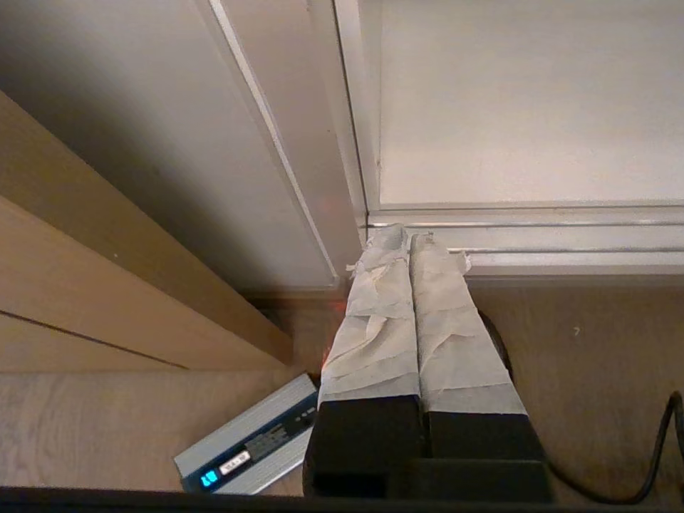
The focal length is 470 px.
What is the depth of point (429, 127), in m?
0.76
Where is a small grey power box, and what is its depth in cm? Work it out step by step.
Location: (255, 447)
Edge pixels: (236, 417), (276, 479)
Size in the image = sqrt((276 - 236)**2 + (479 - 417)**2) = 74 px
True size ~ 9.9 cm
Distance = focal length * true size / size in the image = 470 * 9.9 / 74 = 62.9 cm
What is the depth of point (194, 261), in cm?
38.6
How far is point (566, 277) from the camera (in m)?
0.72
